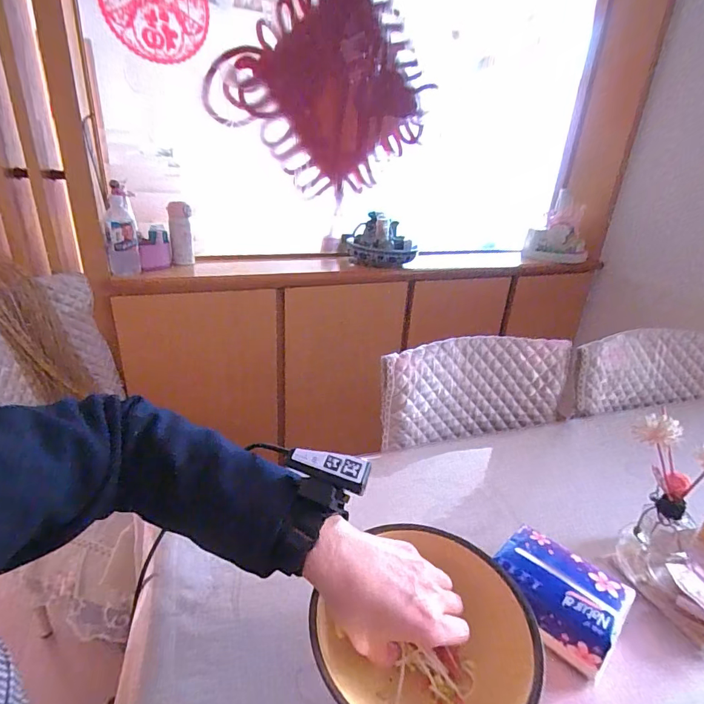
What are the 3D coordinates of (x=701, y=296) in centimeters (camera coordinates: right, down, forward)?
(122.3, -19.4, 146.7)

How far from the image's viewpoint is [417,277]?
4.841 feet

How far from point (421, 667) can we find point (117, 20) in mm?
1390

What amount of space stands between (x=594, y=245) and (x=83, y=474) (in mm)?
1799

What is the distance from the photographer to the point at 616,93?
1.401 meters

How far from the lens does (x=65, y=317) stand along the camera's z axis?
1.020 meters

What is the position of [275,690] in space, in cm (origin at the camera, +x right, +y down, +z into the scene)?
(-6.7, 29.4, 36.5)

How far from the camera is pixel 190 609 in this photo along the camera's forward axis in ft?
1.383

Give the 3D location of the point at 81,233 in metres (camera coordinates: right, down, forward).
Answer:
(-0.682, -0.298, 1.057)

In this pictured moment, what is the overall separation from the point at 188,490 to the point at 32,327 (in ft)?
2.759

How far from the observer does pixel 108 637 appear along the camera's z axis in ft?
2.503

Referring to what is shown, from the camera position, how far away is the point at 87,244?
1.063m

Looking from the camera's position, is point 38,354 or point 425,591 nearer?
point 425,591

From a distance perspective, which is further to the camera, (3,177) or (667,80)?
(667,80)

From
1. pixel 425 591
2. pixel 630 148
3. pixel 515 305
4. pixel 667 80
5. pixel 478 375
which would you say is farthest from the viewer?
pixel 515 305

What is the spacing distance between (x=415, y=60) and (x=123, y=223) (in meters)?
0.979

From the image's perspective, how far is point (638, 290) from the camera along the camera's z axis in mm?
1632

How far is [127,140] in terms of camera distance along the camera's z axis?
123.4 cm

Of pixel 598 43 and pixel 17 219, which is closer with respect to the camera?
pixel 17 219

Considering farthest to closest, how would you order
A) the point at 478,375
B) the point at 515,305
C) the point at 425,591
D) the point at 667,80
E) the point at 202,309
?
the point at 515,305 → the point at 667,80 → the point at 202,309 → the point at 478,375 → the point at 425,591

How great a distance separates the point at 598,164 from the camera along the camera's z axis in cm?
150.8

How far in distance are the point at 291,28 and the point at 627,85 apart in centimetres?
109.3

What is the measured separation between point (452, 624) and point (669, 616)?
10.52 inches
